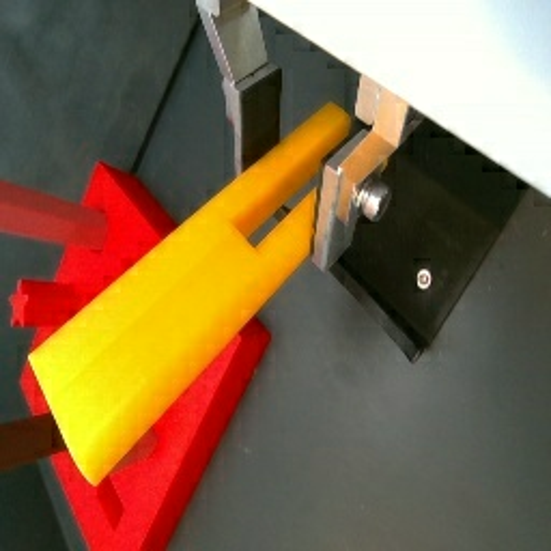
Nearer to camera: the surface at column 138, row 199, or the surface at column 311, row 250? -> The surface at column 311, row 250.
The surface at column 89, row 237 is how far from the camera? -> 324 millimetres.
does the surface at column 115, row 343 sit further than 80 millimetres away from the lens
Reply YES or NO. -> YES.
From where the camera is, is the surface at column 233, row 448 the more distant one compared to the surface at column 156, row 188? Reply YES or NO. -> NO.
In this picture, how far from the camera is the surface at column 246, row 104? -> 143 millimetres.
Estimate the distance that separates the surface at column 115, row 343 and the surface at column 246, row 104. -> 88 millimetres.
